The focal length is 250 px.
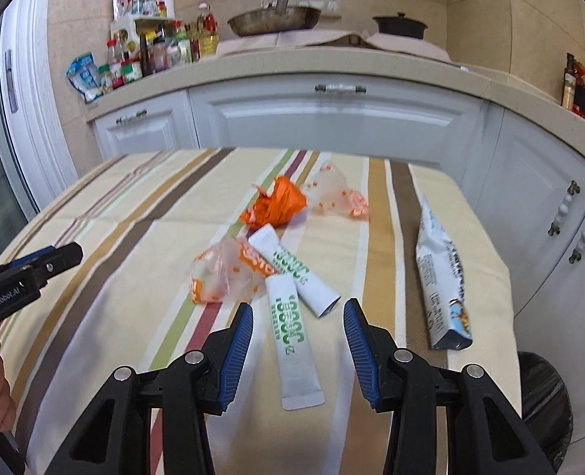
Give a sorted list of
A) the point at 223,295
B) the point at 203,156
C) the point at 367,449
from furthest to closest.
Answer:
the point at 203,156 > the point at 223,295 > the point at 367,449

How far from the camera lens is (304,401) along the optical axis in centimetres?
11.6

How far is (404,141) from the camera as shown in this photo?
1.871ft

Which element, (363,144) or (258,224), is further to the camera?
(363,144)

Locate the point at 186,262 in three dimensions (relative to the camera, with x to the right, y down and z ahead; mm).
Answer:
(-92, 21, 205)

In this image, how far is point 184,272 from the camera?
0.196m

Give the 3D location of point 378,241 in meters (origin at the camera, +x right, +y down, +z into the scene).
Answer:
(0.075, 0.003, 0.212)

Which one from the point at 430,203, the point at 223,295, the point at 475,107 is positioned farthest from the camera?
the point at 475,107

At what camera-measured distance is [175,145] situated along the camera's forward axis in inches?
25.11

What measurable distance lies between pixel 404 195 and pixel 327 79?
39.1 cm

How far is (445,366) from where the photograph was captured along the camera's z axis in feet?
0.393

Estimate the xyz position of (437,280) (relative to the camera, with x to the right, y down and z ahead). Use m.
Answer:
(0.098, 0.028, 0.148)

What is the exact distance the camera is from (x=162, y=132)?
23.76 inches

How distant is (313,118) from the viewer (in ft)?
1.861

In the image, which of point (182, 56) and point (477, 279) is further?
point (182, 56)

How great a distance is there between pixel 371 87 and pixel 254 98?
0.931 feet

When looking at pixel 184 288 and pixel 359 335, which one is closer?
pixel 359 335

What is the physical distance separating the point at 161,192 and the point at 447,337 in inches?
14.10

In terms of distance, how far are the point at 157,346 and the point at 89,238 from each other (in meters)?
0.212

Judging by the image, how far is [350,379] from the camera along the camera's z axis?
124 millimetres

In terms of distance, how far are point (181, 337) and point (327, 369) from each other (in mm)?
99

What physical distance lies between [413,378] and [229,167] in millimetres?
348

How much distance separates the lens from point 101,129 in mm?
593
